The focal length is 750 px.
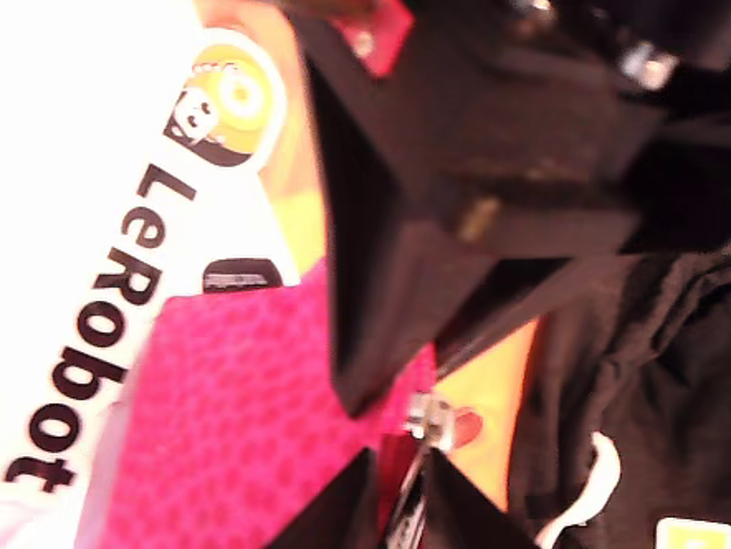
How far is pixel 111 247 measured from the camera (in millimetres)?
248

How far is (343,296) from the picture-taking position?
0.13 meters

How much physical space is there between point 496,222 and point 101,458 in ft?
0.65

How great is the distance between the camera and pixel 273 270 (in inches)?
11.04

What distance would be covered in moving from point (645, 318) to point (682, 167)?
0.859 ft

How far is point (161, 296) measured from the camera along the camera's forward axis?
255mm

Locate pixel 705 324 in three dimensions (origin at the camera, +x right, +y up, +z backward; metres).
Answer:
(0.168, -0.025, -0.366)

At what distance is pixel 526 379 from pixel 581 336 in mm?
33

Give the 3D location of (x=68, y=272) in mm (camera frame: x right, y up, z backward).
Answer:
(-93, 1, -239)

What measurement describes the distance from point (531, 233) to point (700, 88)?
3.3 centimetres

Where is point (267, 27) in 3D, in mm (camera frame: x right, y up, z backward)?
(-37, 93, -292)

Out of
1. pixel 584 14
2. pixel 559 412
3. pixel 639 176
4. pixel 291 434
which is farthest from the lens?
pixel 559 412

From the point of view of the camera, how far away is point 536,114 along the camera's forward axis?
75mm

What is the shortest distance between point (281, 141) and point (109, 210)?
0.07 meters

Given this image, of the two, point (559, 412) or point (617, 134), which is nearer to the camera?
point (617, 134)

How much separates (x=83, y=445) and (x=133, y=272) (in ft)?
0.19

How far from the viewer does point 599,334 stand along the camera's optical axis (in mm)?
351

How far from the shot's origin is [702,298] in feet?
1.21

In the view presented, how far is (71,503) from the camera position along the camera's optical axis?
23.1cm

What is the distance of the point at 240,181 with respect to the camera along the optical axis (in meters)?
0.28

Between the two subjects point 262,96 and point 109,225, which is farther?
point 262,96

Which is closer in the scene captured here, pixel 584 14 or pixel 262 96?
pixel 584 14

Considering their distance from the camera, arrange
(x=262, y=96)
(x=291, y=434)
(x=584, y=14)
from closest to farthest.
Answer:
(x=584, y=14) → (x=291, y=434) → (x=262, y=96)
